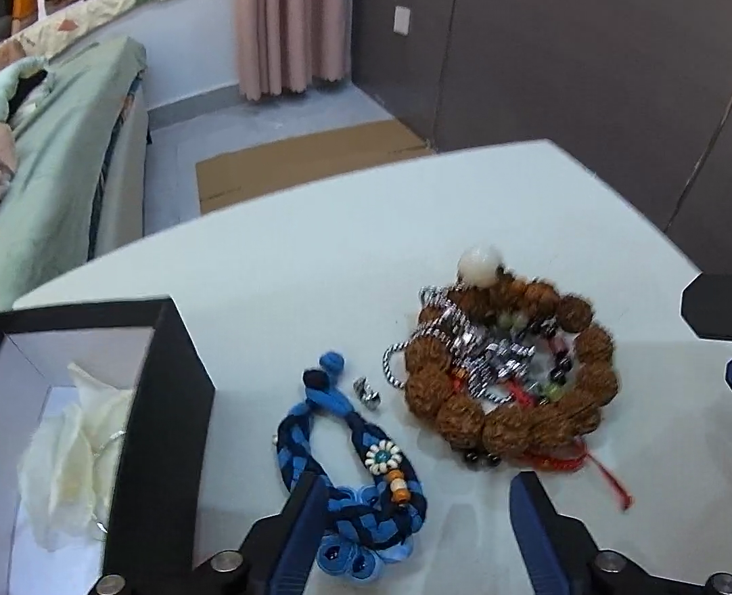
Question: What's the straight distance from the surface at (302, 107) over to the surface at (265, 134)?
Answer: They're about 245 mm apart.

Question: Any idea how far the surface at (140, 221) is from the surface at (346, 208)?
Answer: Close to 748 mm.

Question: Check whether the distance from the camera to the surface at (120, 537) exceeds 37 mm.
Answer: Yes.

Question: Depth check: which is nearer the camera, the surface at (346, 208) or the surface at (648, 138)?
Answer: Closer: the surface at (346, 208)

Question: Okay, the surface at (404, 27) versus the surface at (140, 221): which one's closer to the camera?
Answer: The surface at (140, 221) is the nearer one.

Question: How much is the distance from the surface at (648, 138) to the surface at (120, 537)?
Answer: Around 765 mm.

